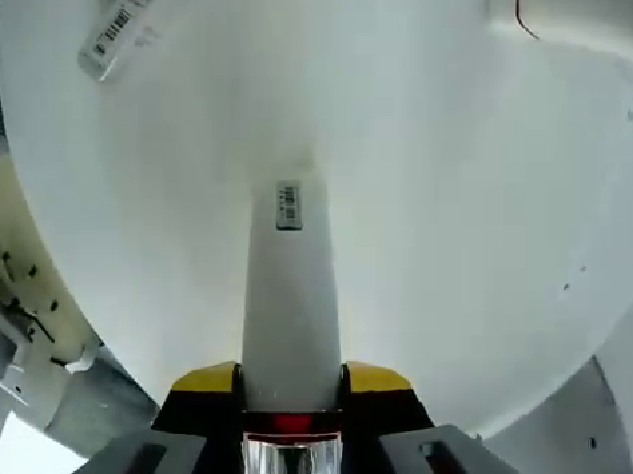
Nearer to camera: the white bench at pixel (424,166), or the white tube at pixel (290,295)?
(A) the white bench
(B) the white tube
(B) the white tube
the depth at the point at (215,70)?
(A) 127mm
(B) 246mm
(A) 127mm
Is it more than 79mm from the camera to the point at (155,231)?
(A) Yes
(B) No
(A) Yes
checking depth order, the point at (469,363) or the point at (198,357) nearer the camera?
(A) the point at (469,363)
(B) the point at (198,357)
(B) the point at (198,357)
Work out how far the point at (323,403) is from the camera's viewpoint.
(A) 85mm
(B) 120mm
(A) 85mm
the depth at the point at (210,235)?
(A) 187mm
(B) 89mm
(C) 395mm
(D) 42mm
(A) 187mm
